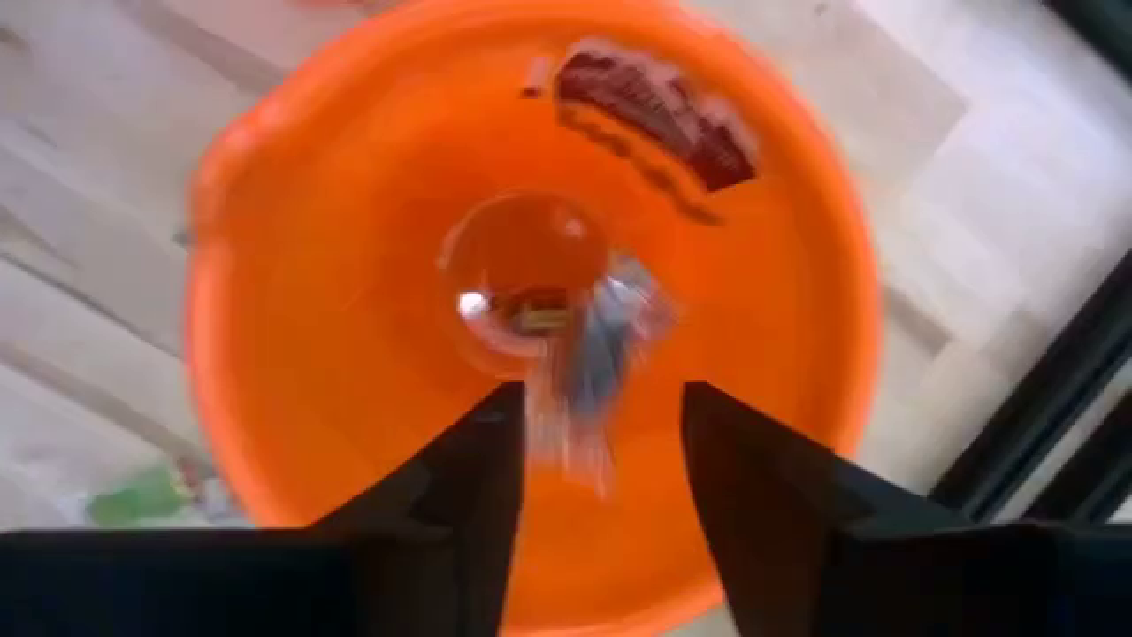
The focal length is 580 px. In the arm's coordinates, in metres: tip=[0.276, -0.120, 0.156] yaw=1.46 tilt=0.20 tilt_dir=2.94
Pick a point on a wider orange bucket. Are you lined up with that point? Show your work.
Wider orange bucket: pixel (588, 103)
Spot straight below the gripper: (579, 302)
Gap right in the picture ~ -0.001 m
Gap up in the picture ~ 0.072 m
Picture right, in the arm's axes = (cos(yaw), sin(yaw)) = (cos(1.46), sin(1.46)) = (0.111, 0.994)
Picture up, in the arm's axes = (-sin(yaw), cos(yaw)) = (-0.994, 0.111)
Move = gap right * picture right + gap up * picture up = -0.001 * (0.111, 0.994) + 0.072 * (-0.994, 0.111) = (-0.072, 0.007) m
Goal = tip + move = (0.276, -0.120) + (-0.072, 0.007) = (0.204, -0.113) m
Length of the move = sqrt((-0.072)**2 + 0.007**2) = 0.072 m
Lined up (within 0.02 m)? 0.072 >= 0.02, so no
